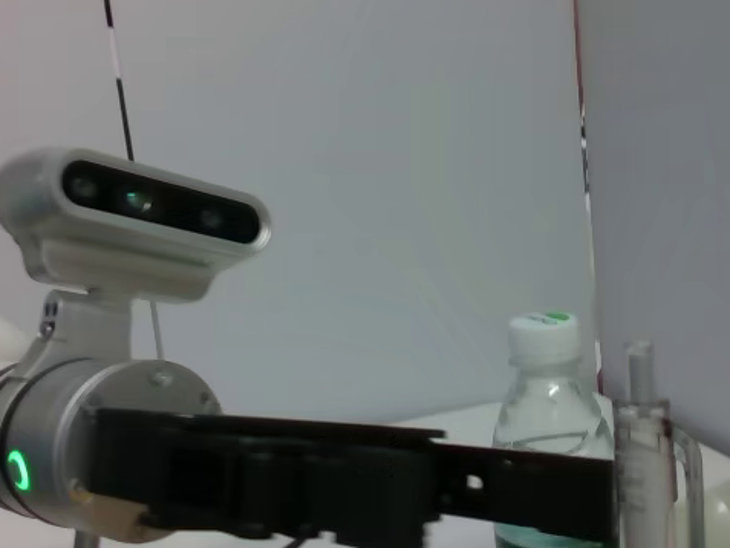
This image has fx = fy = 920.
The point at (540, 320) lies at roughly 41 cm from the camera.
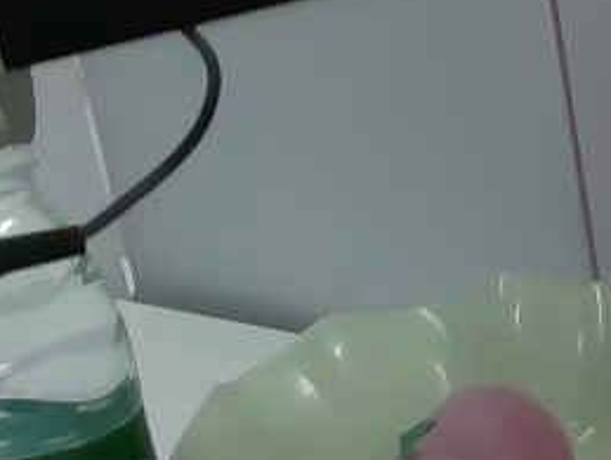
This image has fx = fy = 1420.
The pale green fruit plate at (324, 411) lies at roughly 51 cm from the camera.
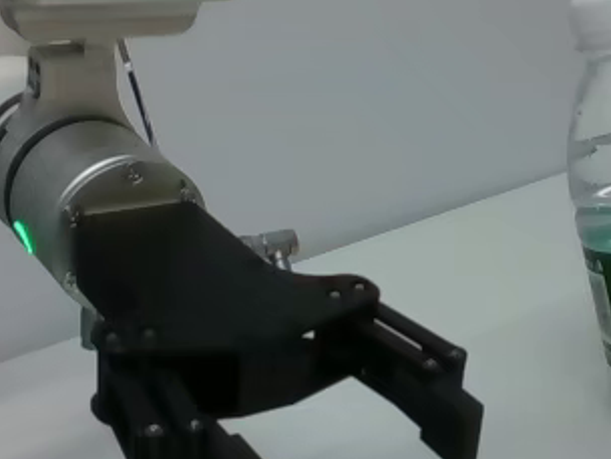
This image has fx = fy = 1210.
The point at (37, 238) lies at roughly 41 cm from the camera.
